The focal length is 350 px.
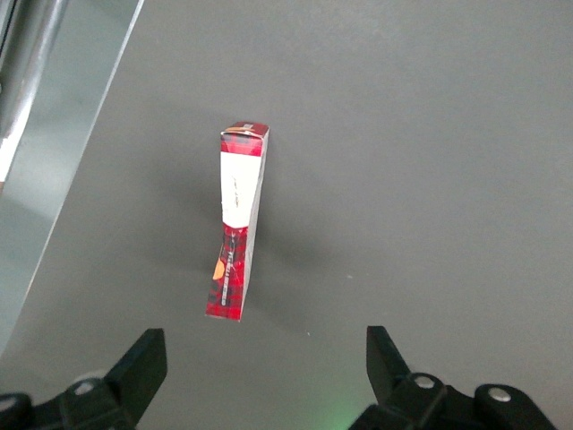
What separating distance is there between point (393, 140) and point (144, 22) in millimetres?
323

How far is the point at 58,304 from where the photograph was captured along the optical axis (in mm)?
528

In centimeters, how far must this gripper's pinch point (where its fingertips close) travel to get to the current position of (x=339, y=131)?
31.8

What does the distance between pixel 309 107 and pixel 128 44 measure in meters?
0.224

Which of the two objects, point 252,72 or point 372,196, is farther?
point 372,196

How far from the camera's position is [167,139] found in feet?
1.434

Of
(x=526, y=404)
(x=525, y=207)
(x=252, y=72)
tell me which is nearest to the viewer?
(x=526, y=404)

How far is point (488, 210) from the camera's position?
1.495 ft

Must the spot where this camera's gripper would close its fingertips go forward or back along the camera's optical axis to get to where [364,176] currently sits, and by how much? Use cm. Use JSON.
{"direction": "forward", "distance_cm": 28.2}

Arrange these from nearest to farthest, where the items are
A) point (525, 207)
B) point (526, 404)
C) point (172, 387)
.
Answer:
point (526, 404)
point (525, 207)
point (172, 387)

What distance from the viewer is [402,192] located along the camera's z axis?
1.480 feet

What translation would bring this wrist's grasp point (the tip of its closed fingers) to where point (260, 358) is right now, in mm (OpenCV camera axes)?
(-32, 168, 386)

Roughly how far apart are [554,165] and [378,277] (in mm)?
263

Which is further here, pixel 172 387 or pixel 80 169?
pixel 172 387

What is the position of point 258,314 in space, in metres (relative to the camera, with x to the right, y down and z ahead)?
(-0.046, 0.143, 0.522)

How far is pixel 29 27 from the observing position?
401mm

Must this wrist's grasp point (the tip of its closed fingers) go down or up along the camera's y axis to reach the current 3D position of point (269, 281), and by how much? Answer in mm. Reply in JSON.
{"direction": "down", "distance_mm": 37}

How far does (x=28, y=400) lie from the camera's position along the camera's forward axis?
99mm

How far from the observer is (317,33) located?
0.393 m

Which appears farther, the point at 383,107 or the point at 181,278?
the point at 181,278

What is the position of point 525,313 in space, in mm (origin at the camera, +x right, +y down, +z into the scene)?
(346, 137, 506)

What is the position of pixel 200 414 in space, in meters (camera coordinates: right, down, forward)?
(-0.153, 0.335, 0.595)

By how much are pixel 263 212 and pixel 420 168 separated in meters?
0.210

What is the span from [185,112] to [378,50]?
0.239 meters

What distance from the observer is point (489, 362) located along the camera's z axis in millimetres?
537

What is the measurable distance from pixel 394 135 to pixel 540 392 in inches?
19.08

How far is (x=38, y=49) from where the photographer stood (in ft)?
1.348
